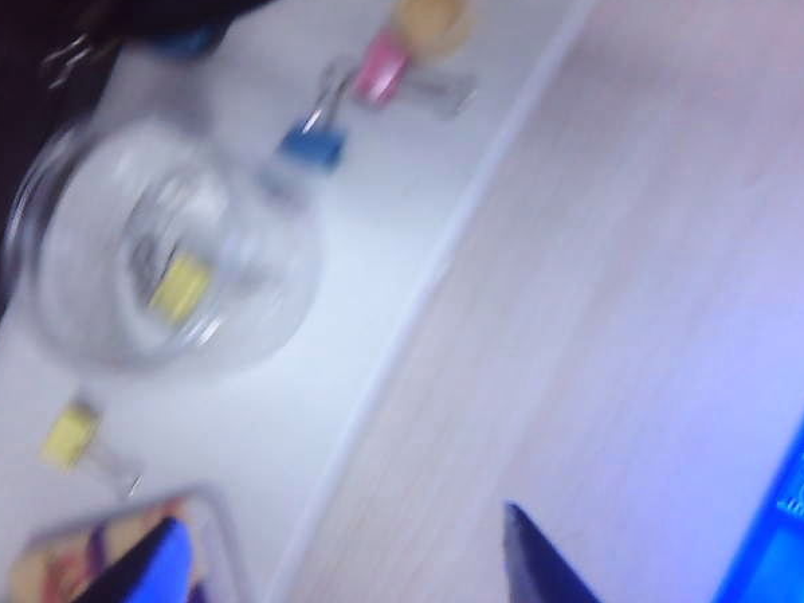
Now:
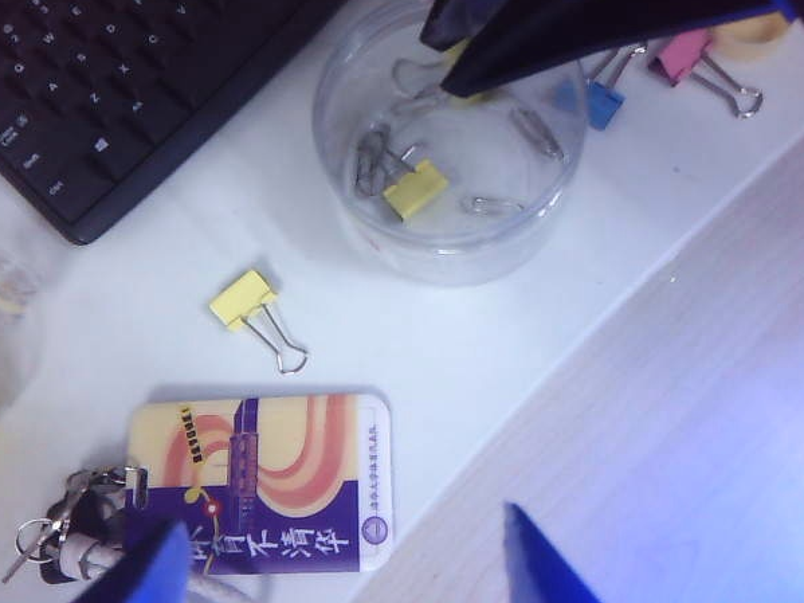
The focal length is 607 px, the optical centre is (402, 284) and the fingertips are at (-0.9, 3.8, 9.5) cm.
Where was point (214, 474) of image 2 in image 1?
out of view
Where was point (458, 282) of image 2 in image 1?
[250, 358]
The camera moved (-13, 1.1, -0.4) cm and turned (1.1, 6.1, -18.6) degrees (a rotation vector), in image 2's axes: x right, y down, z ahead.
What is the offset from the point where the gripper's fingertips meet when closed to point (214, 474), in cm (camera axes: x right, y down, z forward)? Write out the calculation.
In image 1: out of view, so can't triangulate
Depth by eye ≈ 25.4 cm
Right of the camera = (x − centre x) × depth ÷ focal length = (214 − 402) × 25.4 ÷ 607 = -7.9 cm
Down from the camera = (y − centre y) × depth ÷ focal length = (474 − 284) × 25.4 ÷ 607 = 8.0 cm
Offset = (right, down, depth) − fingertips = (-7.9, 8.0, 25.4) − (-0.9, 3.8, 9.5) = (-7.0, 4.2, 15.9) cm
Between the fingers? no
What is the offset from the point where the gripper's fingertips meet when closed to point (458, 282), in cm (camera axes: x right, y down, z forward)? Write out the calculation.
In image 1: (250, 358)
Lens distortion: small
With the camera's turn undone = (250, 358) rotated by (-1.1, -6.1, 18.6) degrees = (162, 307)
Disparity in x = 162 − 458 = -296 px
Pixels from centre = 162 − 402 = -240 px
Depth = (focal length × move right − pixels from centre × move ahead) ÷ disparity = (607 × (-13) − (-240) × (-0.4)) ÷ (-296) = (-7891 − 96) ÷ (-296) = -7987 ÷ (-296) = 27.0 cm
Right of the camera = (x − centre x) × depth ÷ focal length = (458 − 402) × 27.0 ÷ 607 = 2.5 cm
Down from the camera = (y − centre y) × depth ÷ focal length = (282 − 284) × 27.0 ÷ 607 = -0.1 cm
Offset = (right, down, depth) − fingertips = (2.5, -0.1, 27.0) − (-0.9, 3.8, 9.5) = (3.4, -3.9, 17.5) cm
Between the fingers? no
